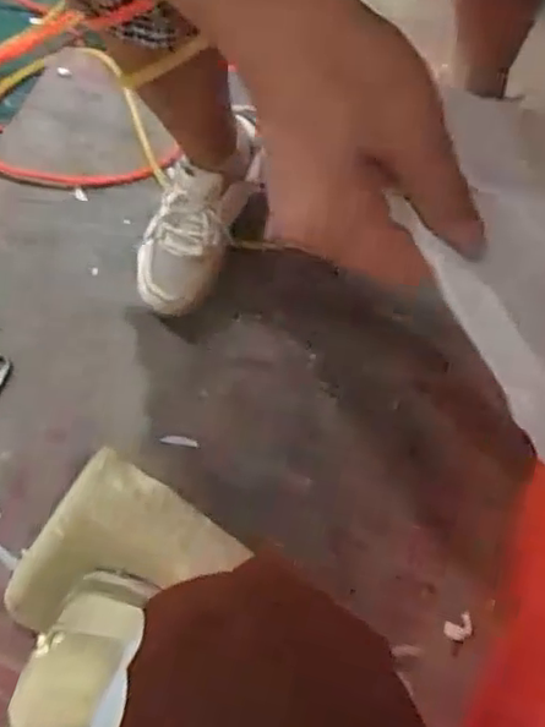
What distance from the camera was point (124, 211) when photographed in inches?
34.93

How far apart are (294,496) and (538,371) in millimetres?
521

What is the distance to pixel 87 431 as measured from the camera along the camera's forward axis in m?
0.815

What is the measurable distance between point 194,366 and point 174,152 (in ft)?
0.907

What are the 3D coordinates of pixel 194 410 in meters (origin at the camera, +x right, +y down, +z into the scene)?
(-0.086, 0.051, 0.818)

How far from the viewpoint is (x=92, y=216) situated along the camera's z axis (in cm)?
88.0

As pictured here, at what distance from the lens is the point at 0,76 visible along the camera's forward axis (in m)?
1.089

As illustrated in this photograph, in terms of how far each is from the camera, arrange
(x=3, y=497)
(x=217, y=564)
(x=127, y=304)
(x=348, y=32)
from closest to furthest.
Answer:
(x=348, y=32), (x=217, y=564), (x=3, y=497), (x=127, y=304)

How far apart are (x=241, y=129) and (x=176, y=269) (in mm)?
168

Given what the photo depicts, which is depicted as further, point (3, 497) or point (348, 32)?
point (3, 497)

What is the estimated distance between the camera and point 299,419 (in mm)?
817

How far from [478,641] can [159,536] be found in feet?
1.262

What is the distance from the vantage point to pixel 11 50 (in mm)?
1108

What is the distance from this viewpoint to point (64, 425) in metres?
0.811

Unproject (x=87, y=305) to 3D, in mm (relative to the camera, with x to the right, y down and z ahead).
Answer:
(-210, -66, 845)

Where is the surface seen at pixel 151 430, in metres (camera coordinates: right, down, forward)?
(-0.133, 0.073, 0.819)

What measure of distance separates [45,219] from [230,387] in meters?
0.301

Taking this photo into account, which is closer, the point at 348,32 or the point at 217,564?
the point at 348,32

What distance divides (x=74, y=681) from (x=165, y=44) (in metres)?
0.461

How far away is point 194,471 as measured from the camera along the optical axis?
0.800m

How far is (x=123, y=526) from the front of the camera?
51.7 cm

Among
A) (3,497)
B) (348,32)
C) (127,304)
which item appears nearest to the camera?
(348,32)

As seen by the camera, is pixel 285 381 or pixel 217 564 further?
pixel 285 381
